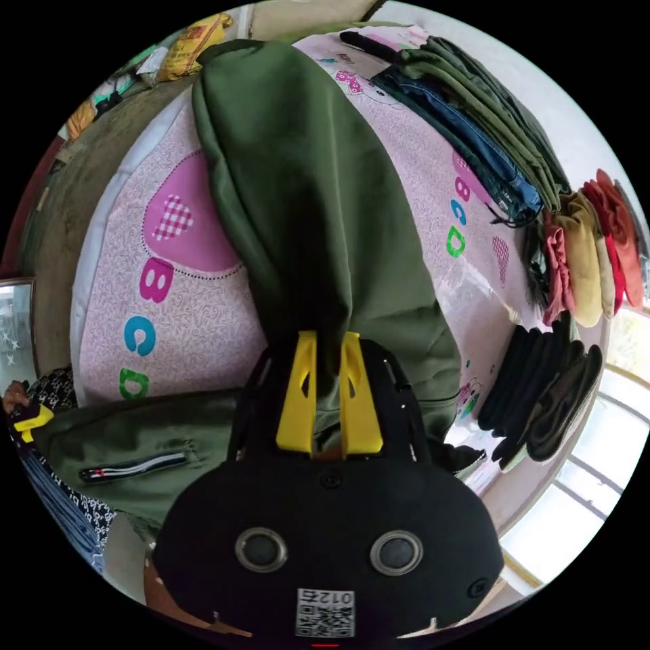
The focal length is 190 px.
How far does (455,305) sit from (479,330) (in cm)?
12.0

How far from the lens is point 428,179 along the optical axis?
219mm

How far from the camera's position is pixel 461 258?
274 mm

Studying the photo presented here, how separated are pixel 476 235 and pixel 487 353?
0.285 m

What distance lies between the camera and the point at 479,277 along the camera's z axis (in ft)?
0.990

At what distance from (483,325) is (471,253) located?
16.4cm

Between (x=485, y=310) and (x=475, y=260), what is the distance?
118mm

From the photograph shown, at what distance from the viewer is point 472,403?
409mm

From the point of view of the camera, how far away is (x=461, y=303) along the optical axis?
0.298m

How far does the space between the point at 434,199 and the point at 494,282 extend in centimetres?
25.2

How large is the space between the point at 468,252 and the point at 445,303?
0.391 feet

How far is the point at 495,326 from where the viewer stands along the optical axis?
14.11 inches

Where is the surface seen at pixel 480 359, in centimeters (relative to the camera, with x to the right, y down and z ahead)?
(37.2, 7.1, 36.6)

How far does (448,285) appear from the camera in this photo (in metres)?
0.277

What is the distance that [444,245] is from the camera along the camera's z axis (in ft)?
0.841

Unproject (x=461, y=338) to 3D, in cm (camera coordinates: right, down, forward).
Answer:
(26.8, 1.6, 32.1)

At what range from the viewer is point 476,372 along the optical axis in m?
0.373

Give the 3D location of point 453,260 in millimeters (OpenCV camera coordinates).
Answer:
(217, -120, 269)
